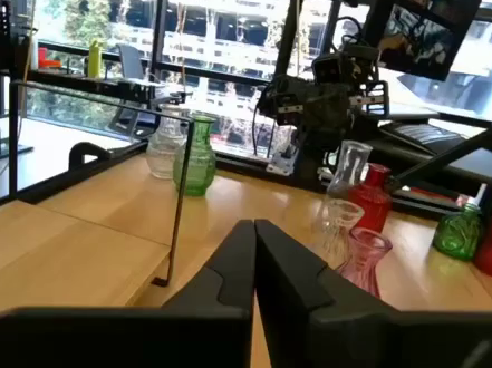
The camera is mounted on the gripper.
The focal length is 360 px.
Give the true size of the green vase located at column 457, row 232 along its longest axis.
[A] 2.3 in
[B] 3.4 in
[B] 3.4 in
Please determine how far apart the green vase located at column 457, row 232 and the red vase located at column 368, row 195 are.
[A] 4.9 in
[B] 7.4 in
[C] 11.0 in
[B] 7.4 in
